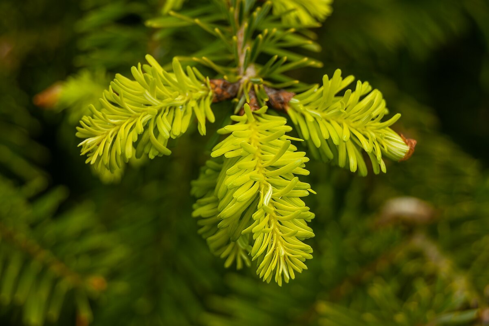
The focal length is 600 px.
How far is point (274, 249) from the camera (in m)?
0.164
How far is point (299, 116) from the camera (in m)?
0.186
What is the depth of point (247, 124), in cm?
17.4
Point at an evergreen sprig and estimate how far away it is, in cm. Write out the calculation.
Position in the image: (258, 195)
Edge pixels: (245, 104), (278, 283)
Size in the image = sqrt((278 - 245)^2 + (283 - 104)^2) = 182 px
Physical size ≈ 5.0 cm
Depth = focal length * physical size / size in the image = 600 * 5.0 / 182 = 16.5 cm
